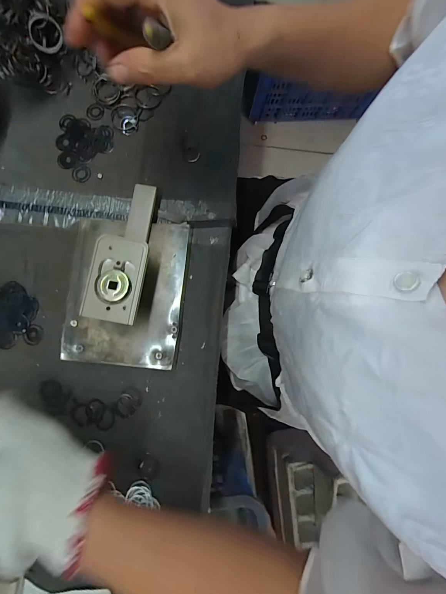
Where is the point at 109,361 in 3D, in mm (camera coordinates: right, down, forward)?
(-120, 63, 303)

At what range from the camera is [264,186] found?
1.546ft

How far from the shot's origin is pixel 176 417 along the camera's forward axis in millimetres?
317

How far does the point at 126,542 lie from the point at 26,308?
0.24 meters

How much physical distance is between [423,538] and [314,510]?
0.56m

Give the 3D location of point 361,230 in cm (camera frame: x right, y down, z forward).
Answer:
(9.2, -4.8, 20.1)

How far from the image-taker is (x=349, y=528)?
258 millimetres

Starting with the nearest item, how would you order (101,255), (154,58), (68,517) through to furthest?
(154,58) < (68,517) < (101,255)

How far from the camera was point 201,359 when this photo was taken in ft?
1.07

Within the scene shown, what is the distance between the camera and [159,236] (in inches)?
12.24

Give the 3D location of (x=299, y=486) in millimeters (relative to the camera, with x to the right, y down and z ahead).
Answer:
(144, 363, 635)

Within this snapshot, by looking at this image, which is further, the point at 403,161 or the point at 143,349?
the point at 143,349

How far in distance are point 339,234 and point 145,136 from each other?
0.867 feet

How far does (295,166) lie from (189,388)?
106.6cm

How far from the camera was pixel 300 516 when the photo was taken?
0.63 m

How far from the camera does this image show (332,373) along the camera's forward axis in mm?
207

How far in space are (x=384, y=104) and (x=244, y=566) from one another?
33.6cm

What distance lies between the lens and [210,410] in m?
0.32

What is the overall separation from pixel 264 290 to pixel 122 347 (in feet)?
0.56

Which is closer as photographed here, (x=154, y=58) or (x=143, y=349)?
(x=154, y=58)

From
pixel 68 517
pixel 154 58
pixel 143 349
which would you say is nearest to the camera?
pixel 154 58

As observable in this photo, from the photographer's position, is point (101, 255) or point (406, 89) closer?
point (406, 89)

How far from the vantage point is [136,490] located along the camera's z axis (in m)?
0.31
